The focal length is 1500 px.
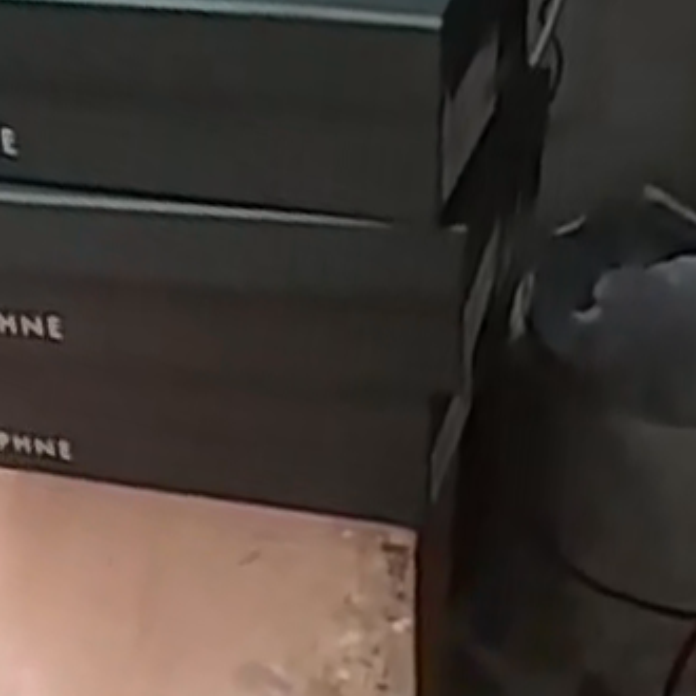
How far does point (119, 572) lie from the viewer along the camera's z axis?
2.533 feet

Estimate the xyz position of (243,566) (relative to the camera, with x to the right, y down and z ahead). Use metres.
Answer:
(-0.054, 0.114, 0.778)

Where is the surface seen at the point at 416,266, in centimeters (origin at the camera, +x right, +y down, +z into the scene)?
(3.0, -3.5, 68.8)

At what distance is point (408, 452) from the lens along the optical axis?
0.759 m

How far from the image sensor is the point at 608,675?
3.504 ft

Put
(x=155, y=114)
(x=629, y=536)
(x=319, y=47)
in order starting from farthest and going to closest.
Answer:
1. (x=629, y=536)
2. (x=155, y=114)
3. (x=319, y=47)

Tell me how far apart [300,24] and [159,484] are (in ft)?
0.962

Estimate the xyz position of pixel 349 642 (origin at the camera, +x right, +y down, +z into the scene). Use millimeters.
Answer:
(1, 143, 722)

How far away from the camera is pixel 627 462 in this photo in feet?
3.248

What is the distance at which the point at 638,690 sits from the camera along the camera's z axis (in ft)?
3.501

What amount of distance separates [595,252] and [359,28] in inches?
26.45

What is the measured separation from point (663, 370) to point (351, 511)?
289 millimetres

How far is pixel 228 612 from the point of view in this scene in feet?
2.459

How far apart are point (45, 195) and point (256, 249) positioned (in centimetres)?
10.7

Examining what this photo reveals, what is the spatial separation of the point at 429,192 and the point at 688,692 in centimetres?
56.2

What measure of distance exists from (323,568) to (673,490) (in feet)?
1.048

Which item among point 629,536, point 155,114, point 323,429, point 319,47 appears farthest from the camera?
point 629,536

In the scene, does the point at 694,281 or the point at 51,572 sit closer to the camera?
the point at 51,572

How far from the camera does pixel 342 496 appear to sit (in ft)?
2.613

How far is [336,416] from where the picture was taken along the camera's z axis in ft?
2.472

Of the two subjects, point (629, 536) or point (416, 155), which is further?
point (629, 536)

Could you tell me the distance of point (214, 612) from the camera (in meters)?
0.753

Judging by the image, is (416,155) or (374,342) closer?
(416,155)
